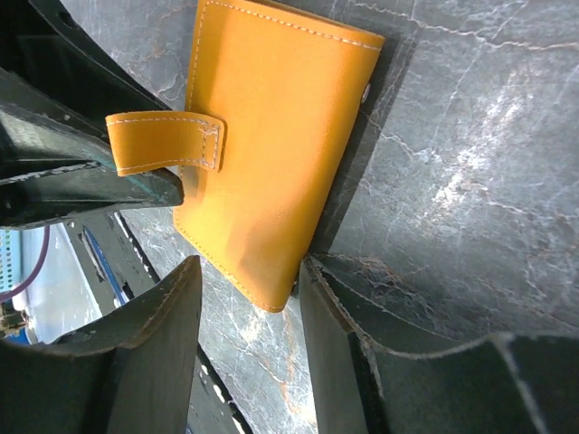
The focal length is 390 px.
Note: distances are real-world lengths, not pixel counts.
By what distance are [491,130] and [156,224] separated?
211 mm

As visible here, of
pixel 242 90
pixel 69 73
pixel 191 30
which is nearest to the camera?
pixel 242 90

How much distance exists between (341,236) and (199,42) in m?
0.091

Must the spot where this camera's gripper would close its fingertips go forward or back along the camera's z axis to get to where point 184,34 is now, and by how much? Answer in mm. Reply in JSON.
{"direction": "forward", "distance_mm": 56}

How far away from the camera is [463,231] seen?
110mm

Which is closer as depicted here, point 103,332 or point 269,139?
point 103,332

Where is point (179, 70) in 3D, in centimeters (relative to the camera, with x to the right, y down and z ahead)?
(-6.1, -8.2, 21.2)

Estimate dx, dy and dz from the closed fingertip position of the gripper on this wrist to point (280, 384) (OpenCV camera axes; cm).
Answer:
(1.0, 5.8, 2.7)

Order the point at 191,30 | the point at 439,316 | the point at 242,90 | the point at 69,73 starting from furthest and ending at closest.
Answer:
1. the point at 191,30
2. the point at 69,73
3. the point at 242,90
4. the point at 439,316

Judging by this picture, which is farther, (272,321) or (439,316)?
(272,321)

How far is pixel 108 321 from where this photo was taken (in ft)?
0.269

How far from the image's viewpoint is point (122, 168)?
13.6 cm

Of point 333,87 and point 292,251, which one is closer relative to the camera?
point 333,87

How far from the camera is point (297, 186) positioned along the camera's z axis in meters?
0.131

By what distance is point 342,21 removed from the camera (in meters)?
0.131

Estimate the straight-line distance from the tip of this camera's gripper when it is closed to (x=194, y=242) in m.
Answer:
0.043

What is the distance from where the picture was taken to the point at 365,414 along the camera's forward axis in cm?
6.2

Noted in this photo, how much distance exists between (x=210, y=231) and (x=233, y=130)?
4.7cm

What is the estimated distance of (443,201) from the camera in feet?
0.370

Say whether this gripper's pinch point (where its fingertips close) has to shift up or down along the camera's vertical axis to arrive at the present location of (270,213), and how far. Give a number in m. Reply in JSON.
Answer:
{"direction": "up", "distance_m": 0.018}

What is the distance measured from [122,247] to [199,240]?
0.547 ft

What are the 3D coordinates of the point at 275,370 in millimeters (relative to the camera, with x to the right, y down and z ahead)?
(-7, 70, 177)

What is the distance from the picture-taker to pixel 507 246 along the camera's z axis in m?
0.102

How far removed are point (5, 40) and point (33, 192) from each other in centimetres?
6.3

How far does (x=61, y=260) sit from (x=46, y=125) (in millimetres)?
418

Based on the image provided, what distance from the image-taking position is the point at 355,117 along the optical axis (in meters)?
0.121

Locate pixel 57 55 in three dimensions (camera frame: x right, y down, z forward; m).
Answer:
(-0.097, -0.068, 0.155)
